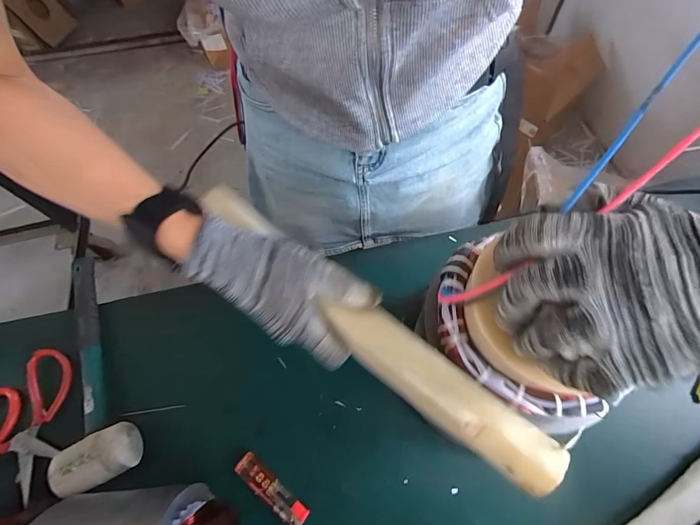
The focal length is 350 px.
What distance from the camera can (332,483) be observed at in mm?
359

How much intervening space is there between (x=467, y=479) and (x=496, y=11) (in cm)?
41.9

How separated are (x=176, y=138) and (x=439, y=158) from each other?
1.438 m

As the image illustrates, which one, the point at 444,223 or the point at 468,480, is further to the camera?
the point at 444,223

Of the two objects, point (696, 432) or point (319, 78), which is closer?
point (319, 78)

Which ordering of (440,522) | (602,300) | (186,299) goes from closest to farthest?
(602,300)
(440,522)
(186,299)

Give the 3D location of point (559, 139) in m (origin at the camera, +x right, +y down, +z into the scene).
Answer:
(0.837, -0.493, 1.403)

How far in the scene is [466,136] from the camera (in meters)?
0.449

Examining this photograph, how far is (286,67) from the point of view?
0.302 m

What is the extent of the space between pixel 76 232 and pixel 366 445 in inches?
48.93

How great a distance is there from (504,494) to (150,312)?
18.97 inches

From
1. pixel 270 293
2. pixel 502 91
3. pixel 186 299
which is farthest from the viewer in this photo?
pixel 186 299

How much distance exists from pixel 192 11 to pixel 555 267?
6.902 ft

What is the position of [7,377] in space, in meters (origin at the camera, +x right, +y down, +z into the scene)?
(-0.408, 0.137, 0.418)

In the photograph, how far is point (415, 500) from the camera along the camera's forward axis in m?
0.355

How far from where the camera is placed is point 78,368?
1.337ft

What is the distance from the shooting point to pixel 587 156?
1368mm

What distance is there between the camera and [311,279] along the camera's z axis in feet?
0.826

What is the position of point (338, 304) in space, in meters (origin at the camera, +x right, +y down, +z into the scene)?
(-0.008, 0.031, 0.257)

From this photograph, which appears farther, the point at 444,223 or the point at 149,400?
the point at 444,223

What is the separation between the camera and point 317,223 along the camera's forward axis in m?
0.555

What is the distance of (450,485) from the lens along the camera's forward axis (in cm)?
35.7

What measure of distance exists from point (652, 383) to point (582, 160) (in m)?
1.526
